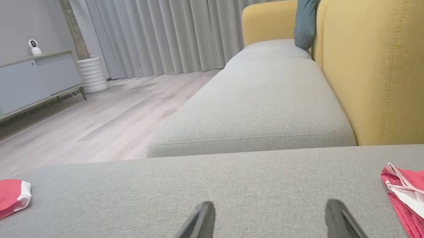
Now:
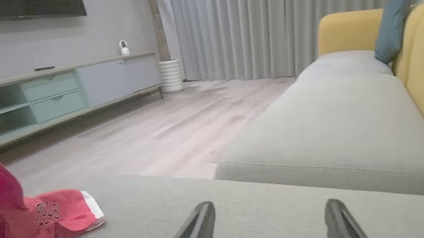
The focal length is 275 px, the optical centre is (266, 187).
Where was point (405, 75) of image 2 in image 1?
[321, 58]
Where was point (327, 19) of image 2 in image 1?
[248, 9]
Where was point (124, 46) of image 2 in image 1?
[34, 45]
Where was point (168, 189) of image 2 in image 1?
[96, 169]
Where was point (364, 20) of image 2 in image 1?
[283, 10]
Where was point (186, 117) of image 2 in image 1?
[115, 115]
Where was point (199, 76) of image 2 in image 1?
[125, 74]
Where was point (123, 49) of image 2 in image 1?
[34, 48]
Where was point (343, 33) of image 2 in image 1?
[265, 23]
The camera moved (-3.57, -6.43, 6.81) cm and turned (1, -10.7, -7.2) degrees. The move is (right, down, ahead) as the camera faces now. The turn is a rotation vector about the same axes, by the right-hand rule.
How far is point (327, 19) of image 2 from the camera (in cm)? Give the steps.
Same point in image 1: (248, 9)
Lens distortion: small
Corrected for the turn = (248, 9) rotated by (-1, 10.7, 7.2) degrees = (322, 16)
Disparity in x = 322 - 327 = -5 px, too small to triangulate
Estimated depth ≈ 255.0 cm
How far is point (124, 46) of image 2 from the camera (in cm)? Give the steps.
Same point in image 1: (34, 45)
Lens distortion: too large to triangulate
Estimated depth ≈ 292.7 cm
